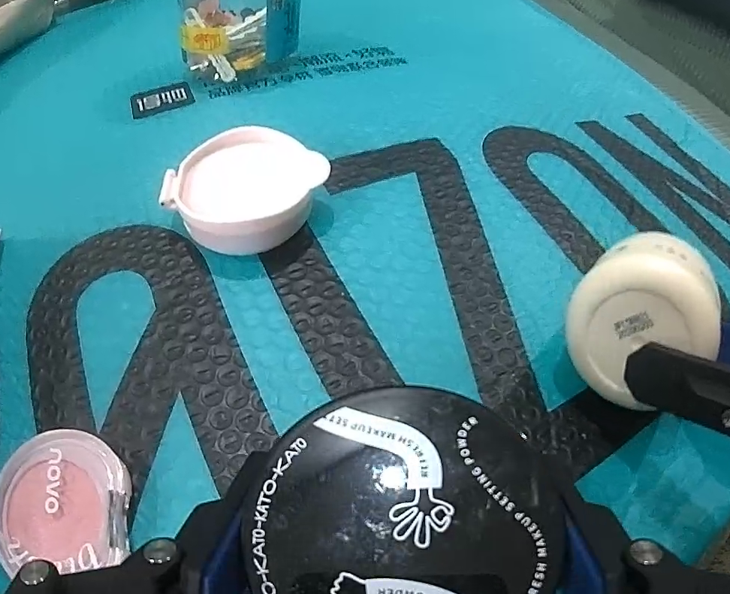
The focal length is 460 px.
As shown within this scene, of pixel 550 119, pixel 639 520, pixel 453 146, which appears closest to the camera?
pixel 639 520

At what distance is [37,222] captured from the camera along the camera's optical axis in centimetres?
18.1

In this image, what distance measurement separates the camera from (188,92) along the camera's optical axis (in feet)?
0.828

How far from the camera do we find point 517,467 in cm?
8.3

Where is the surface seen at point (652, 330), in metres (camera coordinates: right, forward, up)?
(0.085, 0.119, -0.009)

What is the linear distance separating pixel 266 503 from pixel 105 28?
1.447 feet

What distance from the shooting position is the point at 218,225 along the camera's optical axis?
0.524ft

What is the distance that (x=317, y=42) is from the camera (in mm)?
304

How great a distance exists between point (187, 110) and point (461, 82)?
0.174 meters

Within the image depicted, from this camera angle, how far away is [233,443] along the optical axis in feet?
0.438

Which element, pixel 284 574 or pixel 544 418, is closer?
pixel 284 574

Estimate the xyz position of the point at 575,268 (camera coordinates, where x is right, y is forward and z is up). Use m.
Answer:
(0.092, 0.189, 0.014)

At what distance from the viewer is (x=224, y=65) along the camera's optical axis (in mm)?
249

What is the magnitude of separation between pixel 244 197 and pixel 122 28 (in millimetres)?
308

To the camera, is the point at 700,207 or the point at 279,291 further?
the point at 700,207

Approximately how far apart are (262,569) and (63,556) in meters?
0.075

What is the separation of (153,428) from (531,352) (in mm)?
134

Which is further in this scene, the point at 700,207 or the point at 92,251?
the point at 700,207

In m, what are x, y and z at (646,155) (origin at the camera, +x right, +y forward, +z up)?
(0.186, 0.261, 0.100)

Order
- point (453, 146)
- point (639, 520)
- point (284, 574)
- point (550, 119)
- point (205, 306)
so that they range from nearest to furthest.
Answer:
point (284, 574) < point (639, 520) < point (205, 306) < point (453, 146) < point (550, 119)

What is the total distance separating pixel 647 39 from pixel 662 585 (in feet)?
2.243

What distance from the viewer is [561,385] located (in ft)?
0.502

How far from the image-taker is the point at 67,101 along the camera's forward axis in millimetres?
248
